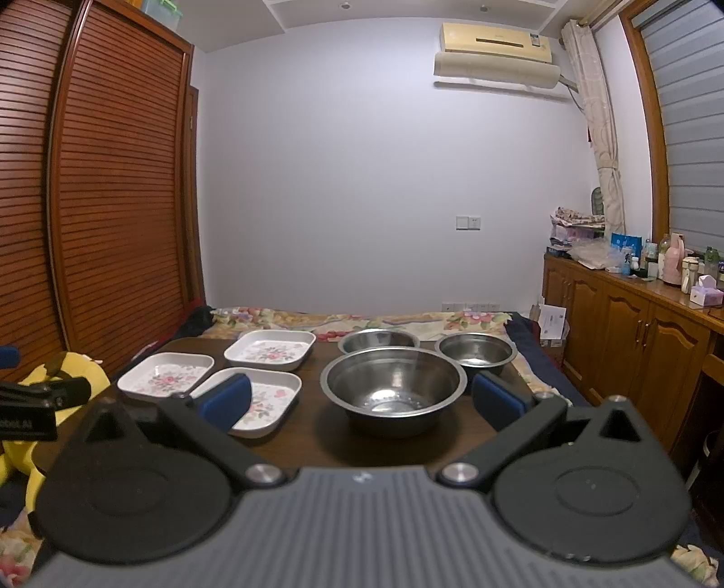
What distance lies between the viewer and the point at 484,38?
167.9 centimetres

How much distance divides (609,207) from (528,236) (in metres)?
0.66

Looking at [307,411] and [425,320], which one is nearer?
[307,411]

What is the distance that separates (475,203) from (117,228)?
82.73 inches

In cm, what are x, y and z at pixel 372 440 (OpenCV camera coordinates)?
(1.0, 16.7, 36.3)

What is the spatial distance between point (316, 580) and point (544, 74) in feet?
8.62

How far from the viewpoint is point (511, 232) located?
219.1 centimetres

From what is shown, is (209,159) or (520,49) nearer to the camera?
(520,49)

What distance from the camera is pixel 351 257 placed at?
2344 millimetres

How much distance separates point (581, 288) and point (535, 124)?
4.125ft

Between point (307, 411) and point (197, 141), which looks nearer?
point (307, 411)

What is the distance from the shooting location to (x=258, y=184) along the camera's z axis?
2.28 m

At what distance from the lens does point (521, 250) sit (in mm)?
2210

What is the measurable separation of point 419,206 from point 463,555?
90.82 inches

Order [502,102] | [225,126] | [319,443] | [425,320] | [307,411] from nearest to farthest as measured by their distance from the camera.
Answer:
[319,443] < [307,411] < [425,320] < [502,102] < [225,126]

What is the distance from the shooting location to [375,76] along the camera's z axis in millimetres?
2017

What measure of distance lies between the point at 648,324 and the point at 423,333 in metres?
1.03

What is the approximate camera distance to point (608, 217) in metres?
1.69

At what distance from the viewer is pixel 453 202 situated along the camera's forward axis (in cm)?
218.9

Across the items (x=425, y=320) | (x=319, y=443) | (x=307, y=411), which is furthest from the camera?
(x=425, y=320)

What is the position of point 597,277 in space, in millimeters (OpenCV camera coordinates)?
(1255, -101, 1477)

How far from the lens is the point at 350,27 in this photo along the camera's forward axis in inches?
75.83

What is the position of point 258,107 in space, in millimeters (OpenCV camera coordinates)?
(-794, -1422, 2139)
